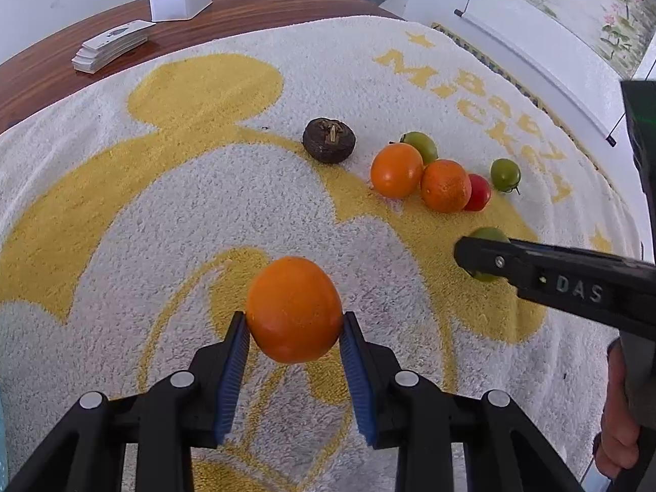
1. With image rows numbered from the top starting at zero, is the row number of the orange fruit at pixel column 293, row 310 smaller than that of the small red fruit at pixel column 481, row 191?
no
2. For the small red fruit at pixel column 481, row 191 to be kept by the crop, which half of the frame should be trimmed off, left or right?
left
3. Which statement about distance from the camera is false: the small red fruit at pixel column 481, row 191 is nearer or the orange fruit at pixel column 293, row 310 is nearer?
the small red fruit is nearer
4. If someone said the small red fruit at pixel column 481, row 191 is farther from the camera than the orange fruit at pixel column 293, row 310, would they be right or wrong?
right
5. Name the side of the orange fruit at pixel column 293, row 310 where the small red fruit at pixel column 481, row 191 isn't, right or left.
left
6. Ranked by vertical place in the image, with rank 1 nearest the top edge, which of the small red fruit at pixel column 481, row 191 or the orange fruit at pixel column 293, row 310 has the lower-numbered rank?
the small red fruit
